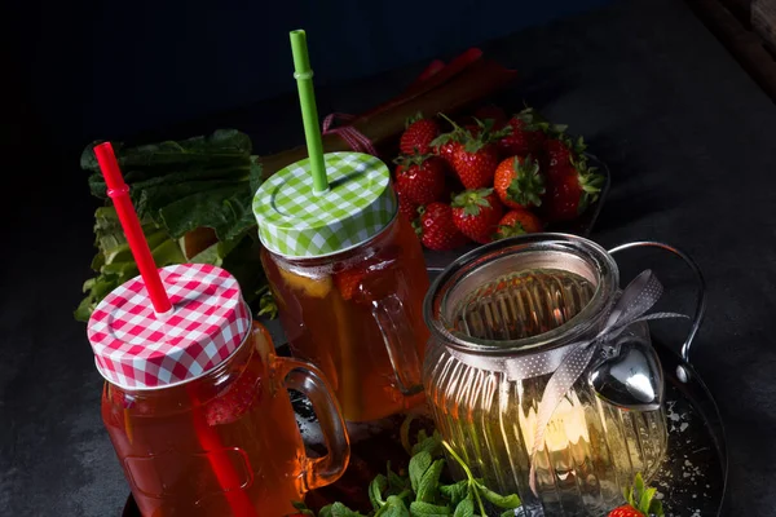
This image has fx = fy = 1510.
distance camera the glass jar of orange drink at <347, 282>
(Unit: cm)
70 cm
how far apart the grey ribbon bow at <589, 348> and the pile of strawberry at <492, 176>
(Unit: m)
0.32 m
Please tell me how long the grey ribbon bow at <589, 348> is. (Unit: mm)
101 mm
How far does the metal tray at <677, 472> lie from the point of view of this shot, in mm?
675 mm
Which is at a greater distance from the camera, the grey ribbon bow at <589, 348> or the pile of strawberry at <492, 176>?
The pile of strawberry
